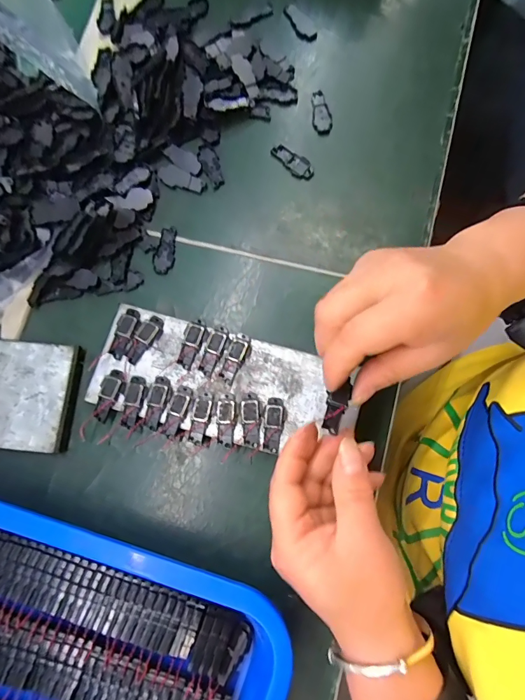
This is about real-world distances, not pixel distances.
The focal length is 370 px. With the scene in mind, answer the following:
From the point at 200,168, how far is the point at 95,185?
8.3 centimetres

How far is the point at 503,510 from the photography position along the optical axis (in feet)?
0.644

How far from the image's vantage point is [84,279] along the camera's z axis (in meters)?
0.322

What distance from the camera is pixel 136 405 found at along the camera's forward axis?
281 mm

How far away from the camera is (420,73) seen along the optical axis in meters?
0.352

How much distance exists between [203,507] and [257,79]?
35.7 centimetres

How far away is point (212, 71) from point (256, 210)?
13.4 cm

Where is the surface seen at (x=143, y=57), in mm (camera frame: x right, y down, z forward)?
(-95, -240, 375)

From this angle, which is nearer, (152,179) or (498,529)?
(498,529)

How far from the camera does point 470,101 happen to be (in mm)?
563

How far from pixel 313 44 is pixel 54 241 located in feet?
0.928

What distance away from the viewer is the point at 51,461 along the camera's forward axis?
0.940 feet

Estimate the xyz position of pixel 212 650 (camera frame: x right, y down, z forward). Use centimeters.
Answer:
(-3.2, 19.4, 21.5)

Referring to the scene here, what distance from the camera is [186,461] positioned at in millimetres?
273

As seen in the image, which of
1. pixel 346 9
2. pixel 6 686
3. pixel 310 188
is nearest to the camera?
pixel 6 686

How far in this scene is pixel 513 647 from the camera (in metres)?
0.154

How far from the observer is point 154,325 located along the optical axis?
299mm

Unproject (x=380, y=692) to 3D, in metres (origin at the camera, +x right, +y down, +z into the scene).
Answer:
(0.065, 0.191, 0.171)

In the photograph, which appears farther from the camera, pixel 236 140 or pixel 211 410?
pixel 236 140

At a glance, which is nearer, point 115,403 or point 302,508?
point 302,508

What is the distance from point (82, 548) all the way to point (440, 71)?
46.4 cm

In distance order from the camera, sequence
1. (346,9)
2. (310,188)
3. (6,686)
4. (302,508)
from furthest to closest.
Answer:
(346,9), (310,188), (6,686), (302,508)

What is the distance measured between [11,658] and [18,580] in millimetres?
46
